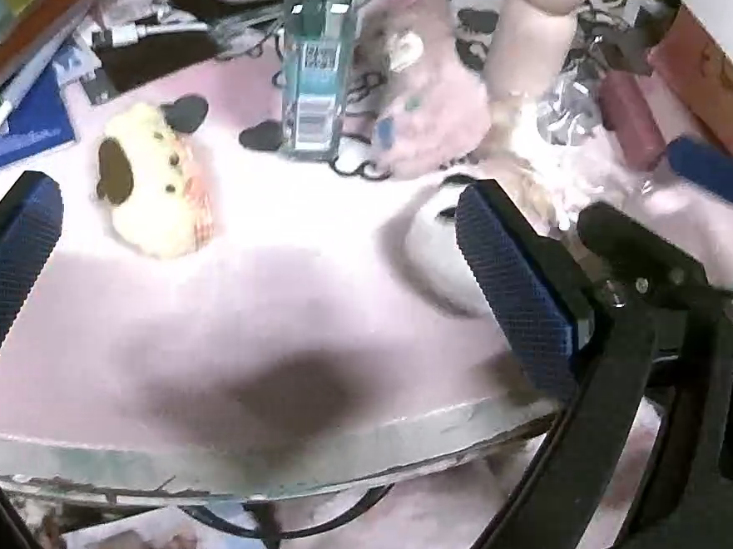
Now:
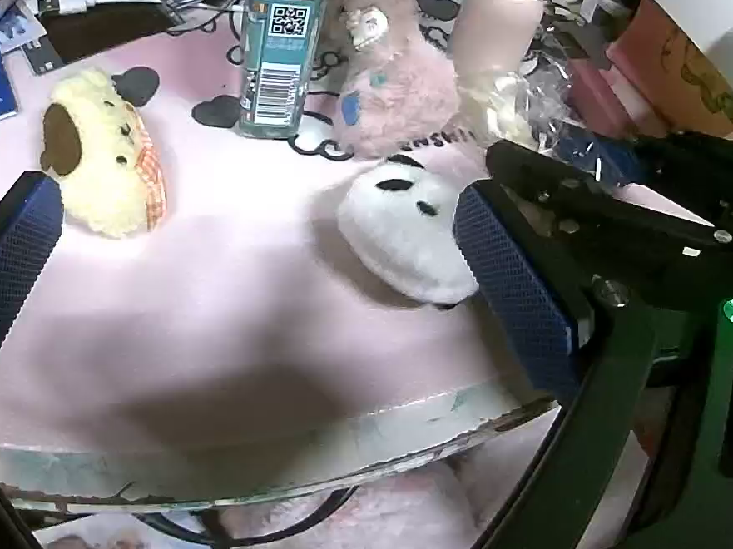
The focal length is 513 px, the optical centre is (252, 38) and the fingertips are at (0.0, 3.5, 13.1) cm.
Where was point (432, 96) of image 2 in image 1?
[461, 121]
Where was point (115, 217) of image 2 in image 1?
[165, 241]
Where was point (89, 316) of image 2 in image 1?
[137, 327]
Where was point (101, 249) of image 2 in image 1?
[152, 269]
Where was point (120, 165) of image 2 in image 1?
[169, 194]
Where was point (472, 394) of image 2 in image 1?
[493, 404]
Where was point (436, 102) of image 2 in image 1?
[465, 126]
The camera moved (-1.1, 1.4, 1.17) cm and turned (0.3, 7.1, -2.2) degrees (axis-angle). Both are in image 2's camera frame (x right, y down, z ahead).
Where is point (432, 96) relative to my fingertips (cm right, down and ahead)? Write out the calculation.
Match in image 1: (461, 121)
Lens distortion: too large to triangulate
Depth by eye ≈ 18.7 cm
Right of the camera ≈ 6.9 cm
Down from the camera ≈ 2.2 cm
From the fingertips = (right, down, depth) − fingertips = (6.9, 2.2, 18.7) − (0.0, 3.5, 13.1) = (6.9, -1.3, 5.6) cm
Between the fingers? no
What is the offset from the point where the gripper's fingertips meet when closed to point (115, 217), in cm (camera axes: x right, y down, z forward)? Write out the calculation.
Match in image 1: (165, 241)
Lens distortion: too large to triangulate
Depth by eye ≈ 16.0 cm
Right of the camera ≈ -4.6 cm
Down from the camera ≈ 6.0 cm
From the fingertips = (right, down, depth) − fingertips = (-4.6, 6.0, 16.0) − (0.0, 3.5, 13.1) = (-4.6, 2.5, 2.9) cm
Between the fingers? no
